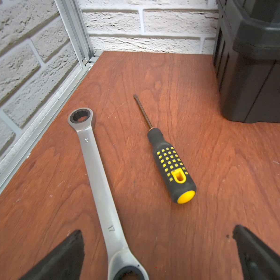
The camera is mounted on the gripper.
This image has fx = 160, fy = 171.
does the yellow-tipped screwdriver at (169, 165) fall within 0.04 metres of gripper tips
no
